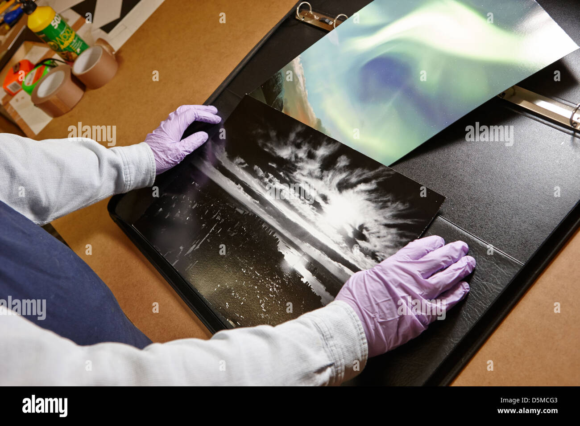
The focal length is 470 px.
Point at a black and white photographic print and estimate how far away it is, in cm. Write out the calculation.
Location: (280, 216)
Edge pixels: (137, 227), (443, 200)
Span in pixels = √((443 - 137)² + (227 - 200)²) = 307 px
Actual span ≈ 44.2 cm
Distance = focal length · actual span / span in pixels = 470 · 44.2 / 307 = 67.7 cm
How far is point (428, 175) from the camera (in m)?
0.650
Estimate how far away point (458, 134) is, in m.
0.662
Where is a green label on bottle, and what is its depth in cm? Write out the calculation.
Location: (63, 38)
Edge pixels: (47, 26), (79, 54)
Span in pixels = √((79 - 47)² + (54 - 26)²) = 43 px
Actual span ≈ 9.1 cm
Distance = focal length · actual span / span in pixels = 470 · 9.1 / 43 = 99.5 cm
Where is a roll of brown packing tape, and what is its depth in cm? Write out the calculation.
Location: (57, 92)
Edge pixels: (40, 108), (73, 76)
Span in pixels = √((73 - 40)² + (108 - 76)²) = 46 px
Actual span ≈ 10.3 cm
Distance = focal length · actual span / span in pixels = 470 · 10.3 / 46 = 105.2 cm
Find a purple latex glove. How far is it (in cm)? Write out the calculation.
Location: (408, 291)
Edge pixels: (362, 323), (468, 248)
Span in pixels = √((468 - 362)² + (323 - 248)²) = 130 px
Actual span ≈ 15.5 cm
Distance = focal length · actual span / span in pixels = 470 · 15.5 / 130 = 56.0 cm
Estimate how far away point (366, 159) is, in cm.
66.7
